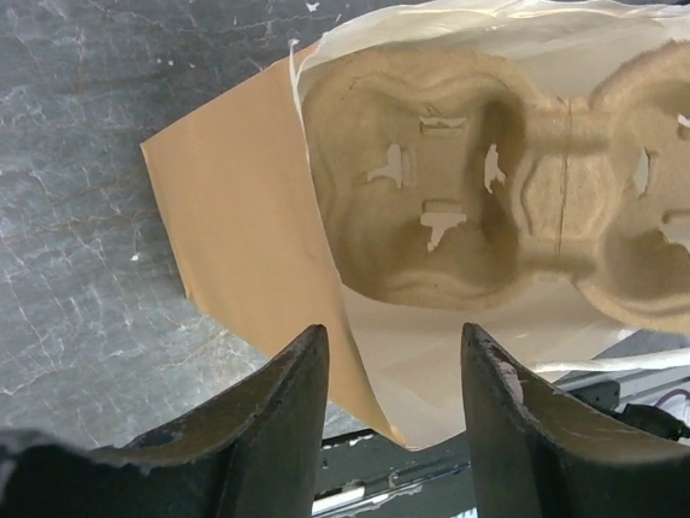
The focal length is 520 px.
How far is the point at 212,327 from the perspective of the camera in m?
0.39

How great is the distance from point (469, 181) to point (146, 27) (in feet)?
0.84

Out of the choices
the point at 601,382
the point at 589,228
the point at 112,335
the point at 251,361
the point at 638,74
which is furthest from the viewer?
the point at 601,382

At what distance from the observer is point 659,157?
181mm

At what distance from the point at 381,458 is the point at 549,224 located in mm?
355

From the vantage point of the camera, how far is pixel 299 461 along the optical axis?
0.328 feet

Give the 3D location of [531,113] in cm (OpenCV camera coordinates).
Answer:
(6.4, -5.0, 17.4)

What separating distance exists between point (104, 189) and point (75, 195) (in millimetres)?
17

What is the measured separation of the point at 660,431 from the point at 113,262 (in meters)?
0.50

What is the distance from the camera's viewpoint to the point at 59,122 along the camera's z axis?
1.108 feet

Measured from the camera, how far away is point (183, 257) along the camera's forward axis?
1.142 ft

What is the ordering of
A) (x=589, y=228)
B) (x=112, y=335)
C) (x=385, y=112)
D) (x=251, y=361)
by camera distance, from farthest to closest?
(x=251, y=361)
(x=112, y=335)
(x=385, y=112)
(x=589, y=228)

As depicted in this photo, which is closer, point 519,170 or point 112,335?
point 519,170

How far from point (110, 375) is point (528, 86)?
32.1 cm

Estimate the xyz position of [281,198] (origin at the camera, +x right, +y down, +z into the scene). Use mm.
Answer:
(-23, -22, 195)

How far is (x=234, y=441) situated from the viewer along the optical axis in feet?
0.24

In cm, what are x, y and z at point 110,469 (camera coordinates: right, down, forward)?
(-1.8, 1.7, 4.2)

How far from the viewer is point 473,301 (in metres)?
0.21

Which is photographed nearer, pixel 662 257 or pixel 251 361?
pixel 662 257

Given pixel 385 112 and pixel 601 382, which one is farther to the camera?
pixel 601 382

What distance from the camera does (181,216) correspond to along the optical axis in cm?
32.0

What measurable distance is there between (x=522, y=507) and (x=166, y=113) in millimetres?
355

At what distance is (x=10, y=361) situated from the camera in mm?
337
